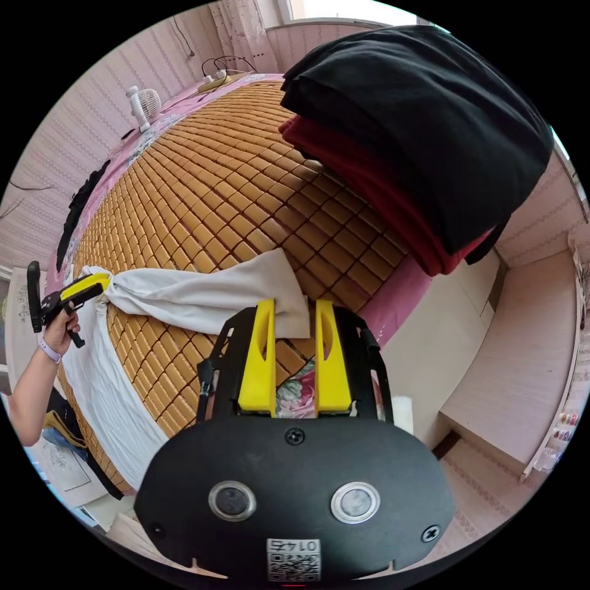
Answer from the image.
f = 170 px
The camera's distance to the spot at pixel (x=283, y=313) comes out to 0.197 meters.
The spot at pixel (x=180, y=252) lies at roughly 0.227 meters from the camera.
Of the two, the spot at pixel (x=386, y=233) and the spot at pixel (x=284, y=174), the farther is the spot at pixel (x=284, y=174).
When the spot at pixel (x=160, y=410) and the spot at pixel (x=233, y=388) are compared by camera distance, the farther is the spot at pixel (x=160, y=410).
